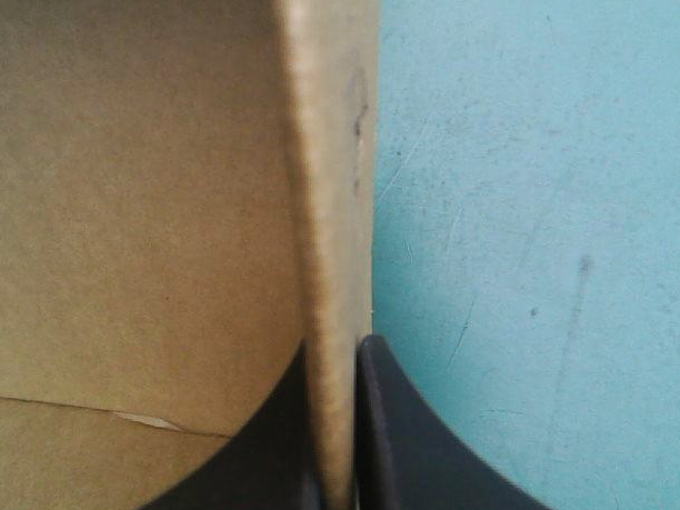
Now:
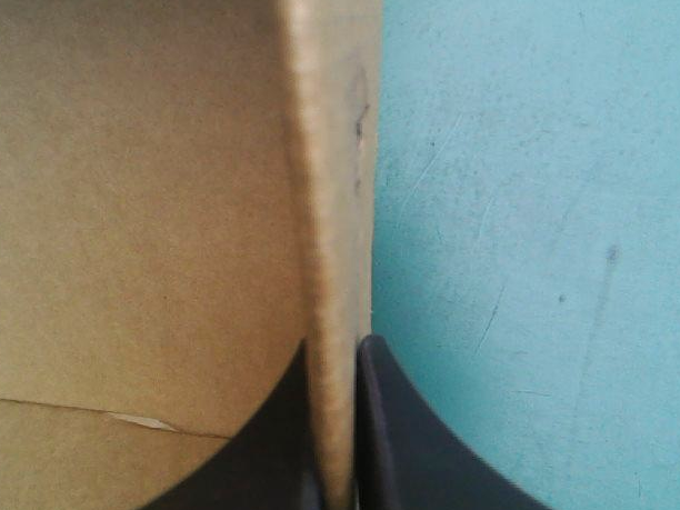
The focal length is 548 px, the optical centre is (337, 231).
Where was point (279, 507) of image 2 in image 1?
on the gripper
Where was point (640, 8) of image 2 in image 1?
[608, 10]
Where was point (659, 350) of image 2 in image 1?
[634, 364]
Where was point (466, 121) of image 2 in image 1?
[433, 129]
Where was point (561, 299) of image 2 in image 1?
[534, 313]
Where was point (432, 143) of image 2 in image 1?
[399, 153]
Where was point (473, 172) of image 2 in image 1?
[441, 182]
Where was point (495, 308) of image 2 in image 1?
[466, 323]
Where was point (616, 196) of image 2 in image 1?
[587, 204]
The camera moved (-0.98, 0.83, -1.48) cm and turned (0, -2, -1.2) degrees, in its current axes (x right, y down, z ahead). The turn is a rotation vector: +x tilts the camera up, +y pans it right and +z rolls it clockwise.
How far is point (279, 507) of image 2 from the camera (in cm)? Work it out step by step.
Same point in image 1: it moves with the camera, so can't triangulate
Depth by eye ≈ 6.2 cm
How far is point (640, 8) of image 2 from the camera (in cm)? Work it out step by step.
Same point in image 1: (608, 10)
Lens distortion: small
With the camera's turn undone = (608, 10) rotated by (0, 2, 1.2) degrees = (637, 12)
Parallax in y = 12 - 8 = 4 px, too small to triangulate
Depth by eye ≈ 32.8 cm
